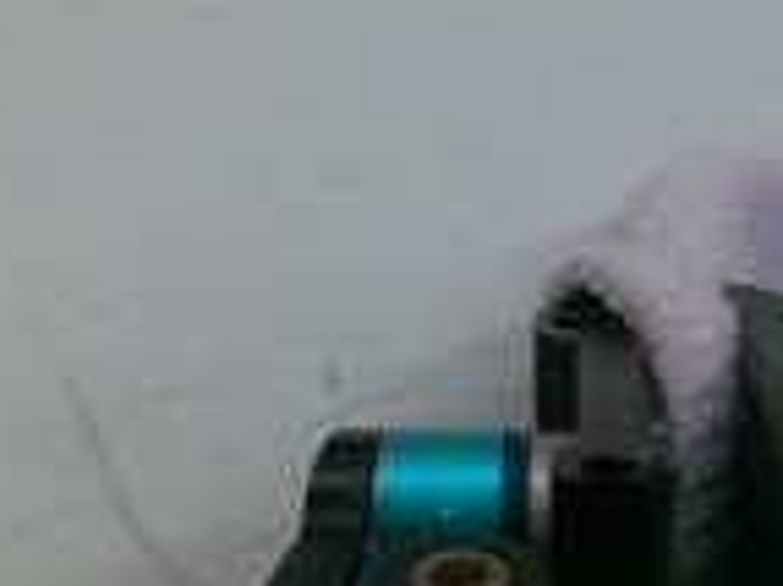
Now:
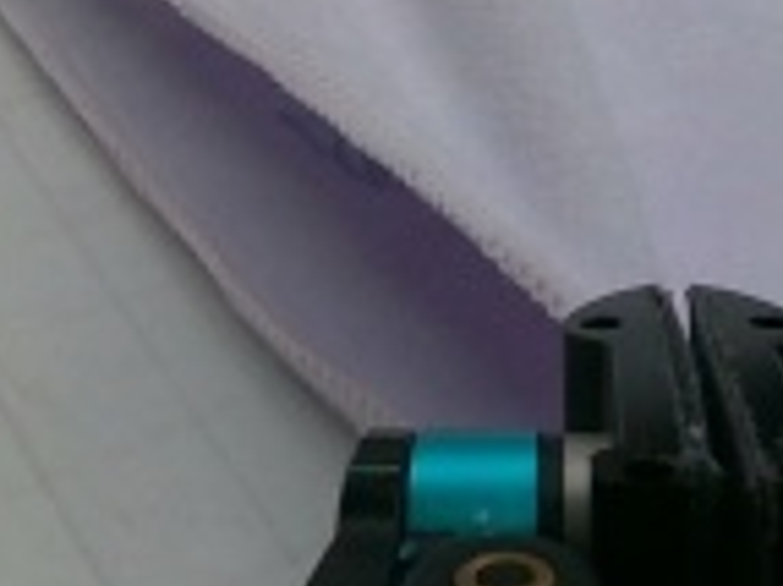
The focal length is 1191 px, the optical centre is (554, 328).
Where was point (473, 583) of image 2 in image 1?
on the gripper
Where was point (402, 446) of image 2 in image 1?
on the gripper
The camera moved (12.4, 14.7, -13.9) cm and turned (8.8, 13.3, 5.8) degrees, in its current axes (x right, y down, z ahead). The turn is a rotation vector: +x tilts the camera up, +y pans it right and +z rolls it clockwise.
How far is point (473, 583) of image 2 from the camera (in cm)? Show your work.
Match in image 1: it moves with the camera, so can't triangulate
Depth by eye ~ 7.1 cm
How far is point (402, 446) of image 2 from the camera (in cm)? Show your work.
Match in image 1: it moves with the camera, so can't triangulate
Depth by eye ~ 8.8 cm
